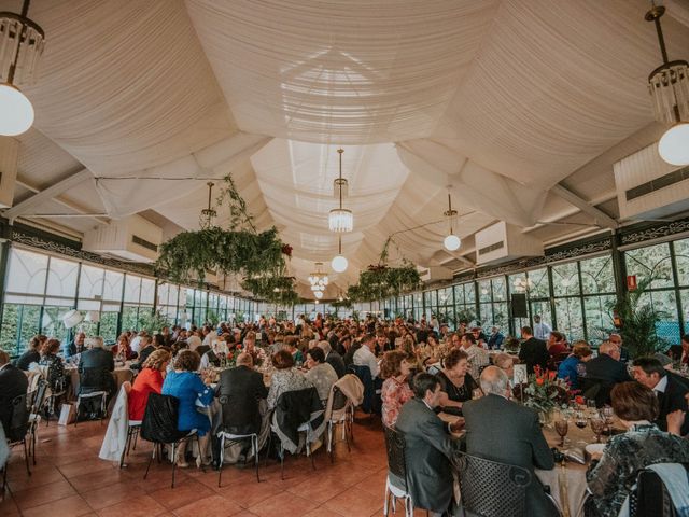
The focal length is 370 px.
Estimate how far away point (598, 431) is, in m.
2.484
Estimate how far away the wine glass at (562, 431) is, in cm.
237.1
